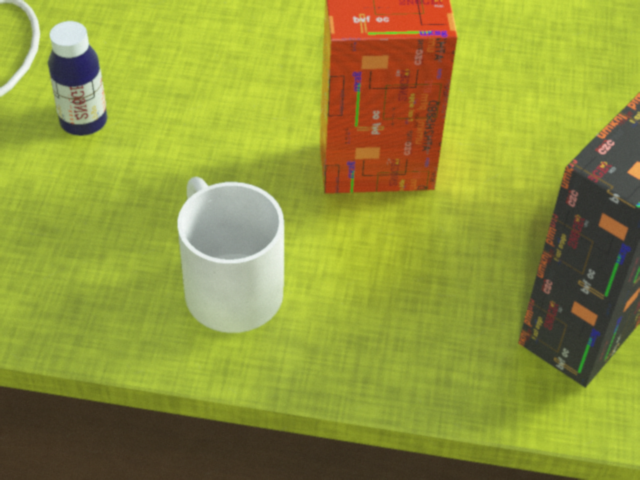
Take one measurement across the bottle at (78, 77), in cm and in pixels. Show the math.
Real span ≈ 4.2 cm
Edge pixels: (51, 82), (100, 74)
Span in the image = √((100 - 51)² + (82 - 74)²) = 50 px
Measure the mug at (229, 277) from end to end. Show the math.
Real span ≈ 11.6 cm
Edge pixels: (229, 332), (231, 183)
Span in the image = √((231 - 229)² + (332 - 183)²) = 149 px
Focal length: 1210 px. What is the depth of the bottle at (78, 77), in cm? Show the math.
Depth = focal length × real span / span in the image = 1210 × 4.2 / 50 = 101.6 cm
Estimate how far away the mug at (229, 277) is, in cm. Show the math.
Depth = focal length × real span / span in the image = 1210 × 11.6 / 149 = 94.2 cm
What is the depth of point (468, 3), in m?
1.202
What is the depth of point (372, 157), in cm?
100.7
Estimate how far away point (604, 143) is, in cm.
80.1
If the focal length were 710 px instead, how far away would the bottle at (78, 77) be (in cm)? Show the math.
Depth = focal length × real span / span in the image = 710 × 4.2 / 50 = 59.6 cm
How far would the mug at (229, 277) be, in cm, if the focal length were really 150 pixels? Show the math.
Depth = focal length × real span / span in the image = 150 × 11.6 / 149 = 11.7 cm
